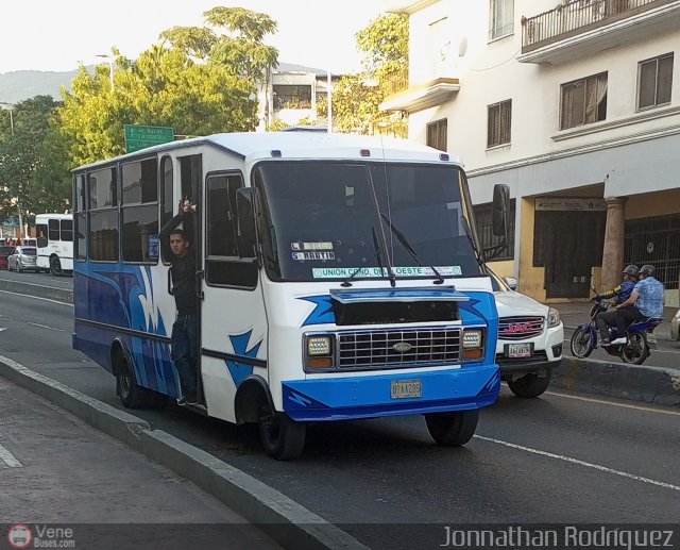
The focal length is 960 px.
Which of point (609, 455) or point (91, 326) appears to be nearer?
point (609, 455)

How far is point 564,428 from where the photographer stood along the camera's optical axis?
9.95m

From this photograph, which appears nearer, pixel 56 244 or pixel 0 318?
pixel 0 318

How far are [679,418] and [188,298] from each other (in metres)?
5.47

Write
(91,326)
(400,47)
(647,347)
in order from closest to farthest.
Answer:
(91,326)
(647,347)
(400,47)

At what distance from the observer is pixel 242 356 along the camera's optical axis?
843 centimetres

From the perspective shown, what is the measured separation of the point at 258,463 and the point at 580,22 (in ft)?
70.9

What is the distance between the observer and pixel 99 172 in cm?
1172

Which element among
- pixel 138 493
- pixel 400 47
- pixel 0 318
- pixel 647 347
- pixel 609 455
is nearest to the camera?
pixel 138 493

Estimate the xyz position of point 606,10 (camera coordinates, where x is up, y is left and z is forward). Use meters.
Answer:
(7.07, -7.11, 25.61)

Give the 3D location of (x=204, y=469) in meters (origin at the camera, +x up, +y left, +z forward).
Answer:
(-1.45, 1.01, 7.14)

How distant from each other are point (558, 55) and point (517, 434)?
2002 cm

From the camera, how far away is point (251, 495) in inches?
248

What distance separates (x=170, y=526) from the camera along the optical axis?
20.7 ft

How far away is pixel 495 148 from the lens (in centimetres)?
3117

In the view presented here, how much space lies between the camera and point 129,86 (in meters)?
49.2

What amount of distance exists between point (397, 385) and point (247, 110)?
1900 inches

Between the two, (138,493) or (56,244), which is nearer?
(138,493)

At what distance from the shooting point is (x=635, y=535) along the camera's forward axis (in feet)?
19.8

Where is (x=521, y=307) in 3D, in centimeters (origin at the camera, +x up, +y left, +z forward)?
(-40, -221, 1169)

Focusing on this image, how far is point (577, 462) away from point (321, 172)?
3.35 m

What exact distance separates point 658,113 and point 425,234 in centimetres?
1774

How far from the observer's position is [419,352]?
819 centimetres
